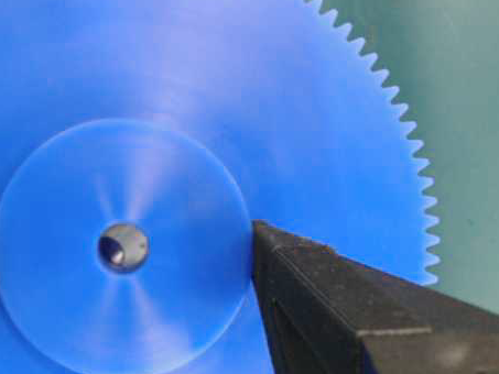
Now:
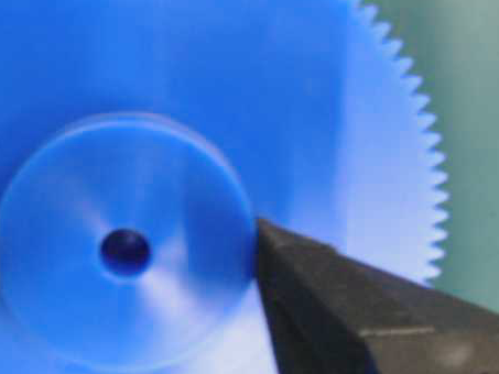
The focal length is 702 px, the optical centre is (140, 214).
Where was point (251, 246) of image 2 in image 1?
moved
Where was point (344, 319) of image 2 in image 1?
on the gripper
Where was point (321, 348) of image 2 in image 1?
on the gripper
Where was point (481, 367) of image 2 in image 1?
on the gripper
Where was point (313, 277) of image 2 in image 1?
on the gripper
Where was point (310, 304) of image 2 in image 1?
on the gripper
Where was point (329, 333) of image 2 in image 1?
on the gripper
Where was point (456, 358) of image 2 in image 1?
on the gripper
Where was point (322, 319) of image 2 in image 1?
on the gripper
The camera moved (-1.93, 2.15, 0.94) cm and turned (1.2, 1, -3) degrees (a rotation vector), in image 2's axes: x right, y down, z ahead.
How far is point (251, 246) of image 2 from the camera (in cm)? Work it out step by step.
In image 1: it moved, so can't triangulate
Depth by eye ≈ 15.8 cm
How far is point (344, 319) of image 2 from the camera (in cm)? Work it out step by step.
In image 1: it moves with the camera, so can't triangulate
Depth by eye ≈ 10.5 cm
